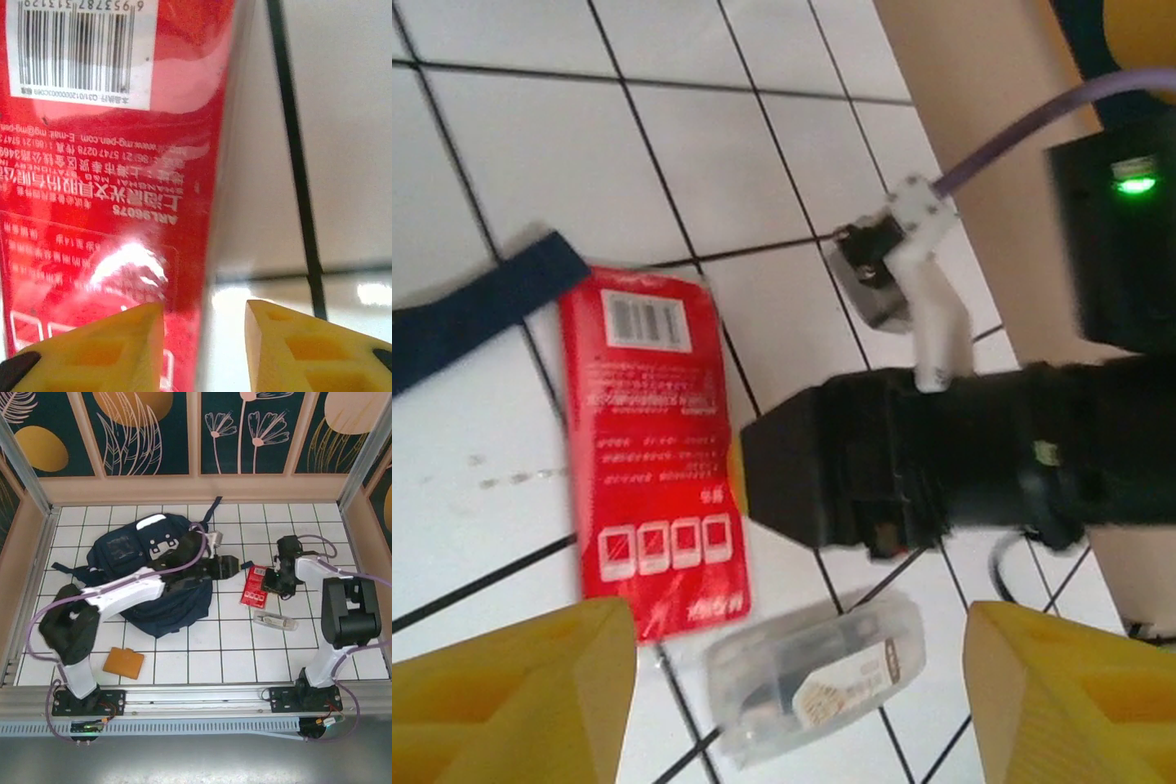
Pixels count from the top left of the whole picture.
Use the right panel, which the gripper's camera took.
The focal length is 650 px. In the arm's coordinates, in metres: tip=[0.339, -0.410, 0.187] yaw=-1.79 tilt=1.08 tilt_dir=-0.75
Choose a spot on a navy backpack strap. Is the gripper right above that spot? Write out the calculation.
Navy backpack strap: at (415, 344)
Spot straight below the gripper: (435, 648)
Error right in the picture ≈ -0.028 m
Error up in the picture ≈ 0.100 m
Picture right, in the arm's axes = (cos(yaw), sin(yaw)) = (cos(-1.79), sin(-1.79)) = (-0.217, -0.976)
Picture up, in the arm's axes = (-sin(yaw), cos(yaw)) = (0.976, -0.217)
Move = error right × picture right + error up × picture up = -0.028 × (-0.217, -0.976) + 0.100 × (0.976, -0.217) = (0.104, 0.006) m
Goal = tip + move = (0.339, -0.410) + (0.104, 0.006) = (0.443, -0.404) m
Distance to move = √(0.104² + 0.006²) = 0.104 m
Lined up (within 0.02 m)? 0.104 ≥ 0.02, so no
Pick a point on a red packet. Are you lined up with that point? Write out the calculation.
Red packet: at (652, 433)
Spot straight below the gripper: (435, 648)
Error right in the picture ≈ 0.065 m
Error up in the picture ≈ 0.088 m
Picture right, in the arm's axes = (cos(yaw), sin(yaw)) = (cos(-1.79), sin(-1.79)) = (-0.217, -0.976)
Picture up, in the arm's axes = (-sin(yaw), cos(yaw)) = (0.976, -0.217)
Move = error right × picture right + error up × picture up = 0.065 × (-0.217, -0.976) + 0.088 × (0.976, -0.217) = (0.072, -0.083) m
Goal = tip + move = (0.339, -0.410) + (0.072, -0.083) = (0.411, -0.493) m
Distance to move = √(0.072² + (-0.083)²) = 0.110 m
Lined up (within 0.02 m)? 0.110 ≥ 0.02, so no
